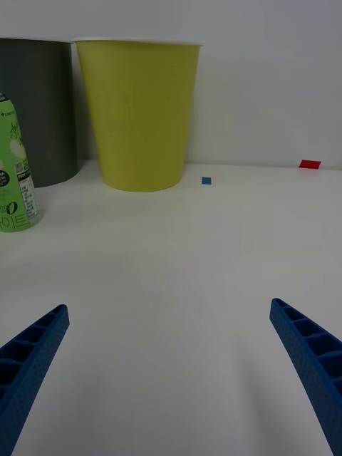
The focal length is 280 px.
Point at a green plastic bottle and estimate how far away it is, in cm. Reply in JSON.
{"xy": [14, 174], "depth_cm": 34.4}
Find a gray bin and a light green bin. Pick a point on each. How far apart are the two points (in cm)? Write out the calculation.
Gray bin: at (37, 107), depth ≈ 44.2 cm
Light green bin: at (139, 110), depth ≈ 42.0 cm
Difference across the image ≈ 16.6 cm
Depth difference = 44.2 - 42.0 = 2.2 cm
Straight-line distance = sqrt(difference across the image^2 + depth difference^2) = sqrt(16.6^2 + 2.2^2) = 16.7 cm
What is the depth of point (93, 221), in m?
0.407
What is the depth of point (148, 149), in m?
0.458
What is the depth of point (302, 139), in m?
0.610
